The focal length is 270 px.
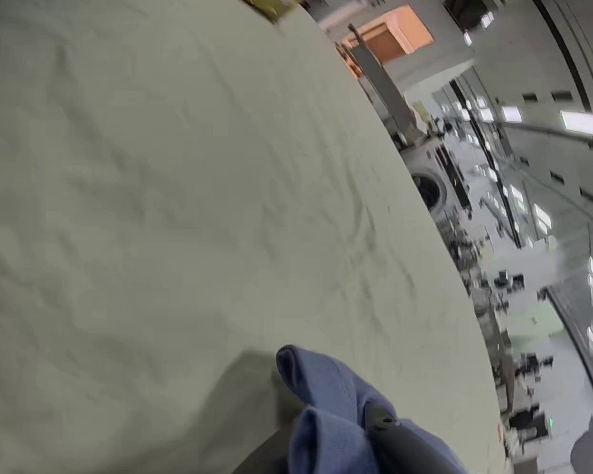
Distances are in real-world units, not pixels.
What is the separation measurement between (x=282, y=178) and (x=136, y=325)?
12.9 centimetres

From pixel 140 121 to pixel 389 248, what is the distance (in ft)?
0.922

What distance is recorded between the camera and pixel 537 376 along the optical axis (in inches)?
107.34

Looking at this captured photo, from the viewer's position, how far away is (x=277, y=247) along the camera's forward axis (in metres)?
0.145

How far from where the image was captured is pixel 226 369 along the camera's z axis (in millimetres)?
91

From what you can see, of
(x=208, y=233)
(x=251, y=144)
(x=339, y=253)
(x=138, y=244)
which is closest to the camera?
(x=138, y=244)

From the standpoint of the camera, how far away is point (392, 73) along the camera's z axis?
553.9 cm

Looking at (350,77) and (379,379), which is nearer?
(379,379)

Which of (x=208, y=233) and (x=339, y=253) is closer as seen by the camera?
(x=208, y=233)

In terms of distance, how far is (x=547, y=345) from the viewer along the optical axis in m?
3.231

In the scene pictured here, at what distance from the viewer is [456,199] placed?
76.12 inches

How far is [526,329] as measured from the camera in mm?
3909

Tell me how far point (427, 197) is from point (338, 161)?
2.110 meters

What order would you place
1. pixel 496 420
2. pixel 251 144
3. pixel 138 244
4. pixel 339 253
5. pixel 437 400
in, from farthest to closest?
pixel 496 420, pixel 437 400, pixel 339 253, pixel 251 144, pixel 138 244

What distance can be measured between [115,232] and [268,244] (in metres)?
0.077

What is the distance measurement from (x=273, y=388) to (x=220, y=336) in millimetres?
32

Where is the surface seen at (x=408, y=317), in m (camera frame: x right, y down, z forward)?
(0.122, 0.087, 0.269)

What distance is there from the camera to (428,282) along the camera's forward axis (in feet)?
1.417

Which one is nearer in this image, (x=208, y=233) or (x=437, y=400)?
(x=208, y=233)

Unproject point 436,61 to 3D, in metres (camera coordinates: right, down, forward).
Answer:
(2.975, -4.386, 5.050)

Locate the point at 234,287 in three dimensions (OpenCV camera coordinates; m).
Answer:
(-0.026, 0.020, 0.112)

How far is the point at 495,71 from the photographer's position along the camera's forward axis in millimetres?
5882

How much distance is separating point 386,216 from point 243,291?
293 mm
